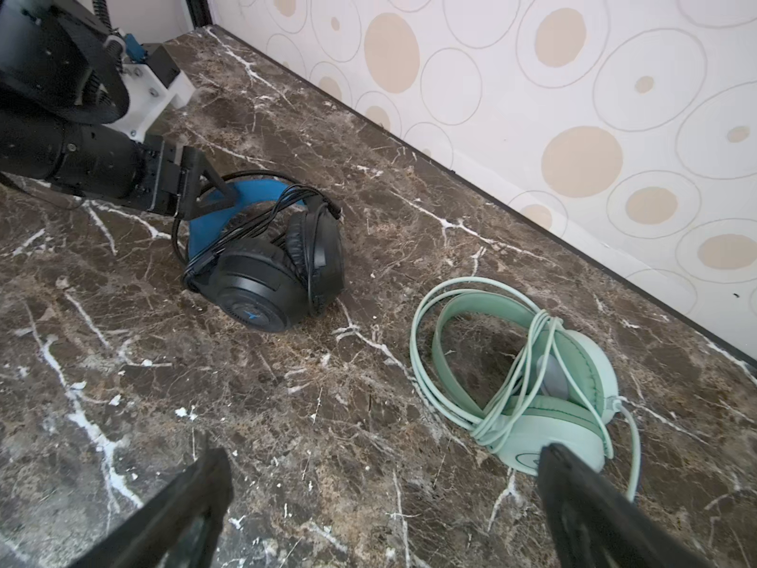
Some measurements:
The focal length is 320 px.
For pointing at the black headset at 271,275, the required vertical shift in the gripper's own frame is down.
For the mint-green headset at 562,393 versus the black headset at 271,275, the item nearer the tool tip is the black headset.
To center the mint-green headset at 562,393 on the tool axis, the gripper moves 176 mm right and 147 mm down.
